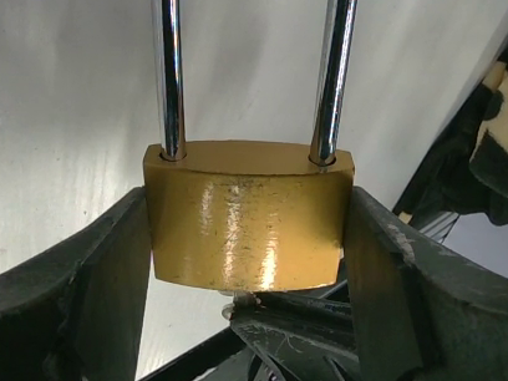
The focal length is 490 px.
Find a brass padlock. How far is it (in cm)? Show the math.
Position in the image: (245, 214)
Opposite edges: (157, 74), (343, 79)
Apparent span = √((343 − 157)² + (79 − 74)²) = 186 px
Real span ≈ 4.4 cm
Depth = focal length × real span / apparent span = 490 × 4.4 / 186 = 11.6 cm
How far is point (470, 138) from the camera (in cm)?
41.1
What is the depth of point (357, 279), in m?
0.119
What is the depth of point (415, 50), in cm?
29.5
